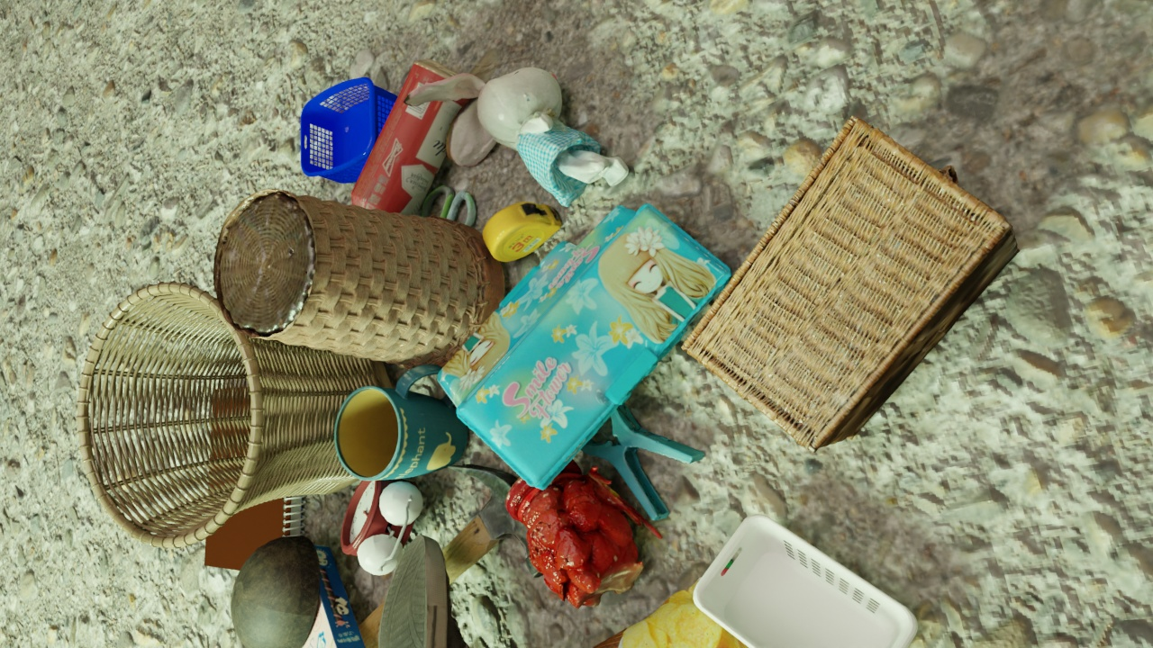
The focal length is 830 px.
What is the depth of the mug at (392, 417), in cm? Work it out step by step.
Endpoints: (336, 453), (454, 409)
Real size ≈ 11.6 cm
Apparent size = sqrt((454 - 336)^2 + (453 - 409)^2) = 126 px
Depth = focal length * real size / apparent size = 830 * 11.6 / 126 = 76.4 cm
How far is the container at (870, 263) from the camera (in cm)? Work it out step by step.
Endpoints: (948, 165), (755, 406)
Real size ≈ 20.5 cm
Apparent size = sqrt((948 - 755)^2 + (406 - 165)^2) = 309 px
Depth = focal length * real size / apparent size = 830 * 20.5 / 309 = 55.1 cm
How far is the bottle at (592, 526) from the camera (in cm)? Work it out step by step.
Endpoints: (520, 478), (608, 587)
Real size ≈ 11.3 cm
Apparent size = sqrt((608 - 520)^2 + (587 - 478)^2) = 140 px
Depth = focal length * real size / apparent size = 830 * 11.3 / 140 = 67.0 cm
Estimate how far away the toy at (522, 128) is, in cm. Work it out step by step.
Endpoints: (457, 75), (621, 182)
Real size ≈ 17.4 cm
Apparent size = sqrt((621 - 457)^2 + (182 - 75)^2) = 196 px
Depth = focal length * real size / apparent size = 830 * 17.4 / 196 = 73.7 cm
